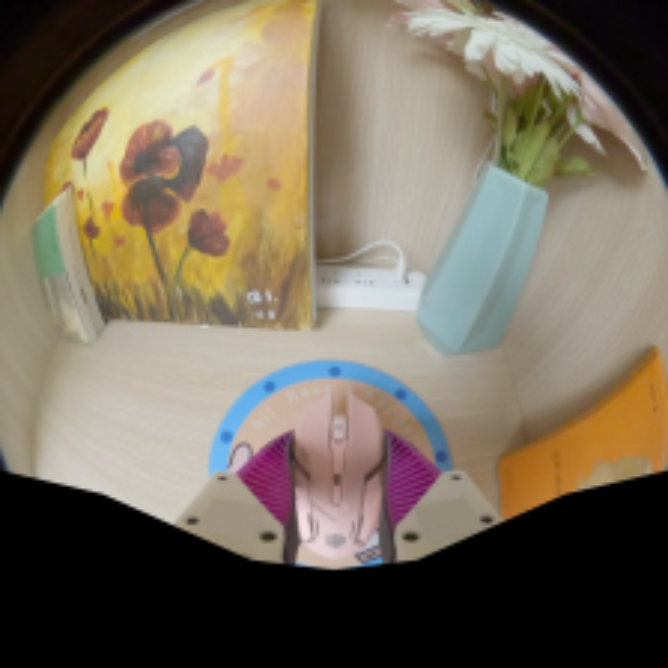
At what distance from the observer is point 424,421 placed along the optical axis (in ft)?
0.74

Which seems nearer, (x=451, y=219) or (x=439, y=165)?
(x=439, y=165)

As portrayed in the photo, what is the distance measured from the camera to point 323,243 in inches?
12.49

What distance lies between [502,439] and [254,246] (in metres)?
0.30

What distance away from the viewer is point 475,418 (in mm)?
225

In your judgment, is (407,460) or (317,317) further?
(317,317)

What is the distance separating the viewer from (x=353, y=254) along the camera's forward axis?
32.0cm

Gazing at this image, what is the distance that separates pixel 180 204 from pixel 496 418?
1.230ft

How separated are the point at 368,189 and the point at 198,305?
9.02 inches

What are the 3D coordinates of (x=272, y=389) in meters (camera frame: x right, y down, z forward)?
(-0.059, 0.054, 0.243)

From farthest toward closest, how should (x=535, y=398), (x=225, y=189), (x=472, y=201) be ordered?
1. (x=535, y=398)
2. (x=225, y=189)
3. (x=472, y=201)

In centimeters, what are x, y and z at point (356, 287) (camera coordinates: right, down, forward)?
(2.5, -5.2, 29.3)

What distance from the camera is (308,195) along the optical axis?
0.607 feet

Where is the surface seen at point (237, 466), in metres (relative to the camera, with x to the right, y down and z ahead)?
(-0.085, 0.116, 0.195)

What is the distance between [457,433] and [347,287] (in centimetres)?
19.6

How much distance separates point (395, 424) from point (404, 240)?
0.721 ft

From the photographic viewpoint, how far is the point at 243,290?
245 millimetres

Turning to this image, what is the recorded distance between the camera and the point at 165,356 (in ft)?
0.85

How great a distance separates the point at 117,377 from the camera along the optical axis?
236 millimetres

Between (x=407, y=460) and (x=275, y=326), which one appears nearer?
(x=407, y=460)

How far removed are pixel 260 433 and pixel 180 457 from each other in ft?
0.29

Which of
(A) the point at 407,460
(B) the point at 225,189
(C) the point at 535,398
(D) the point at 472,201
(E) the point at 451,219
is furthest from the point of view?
(E) the point at 451,219

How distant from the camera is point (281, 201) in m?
0.19
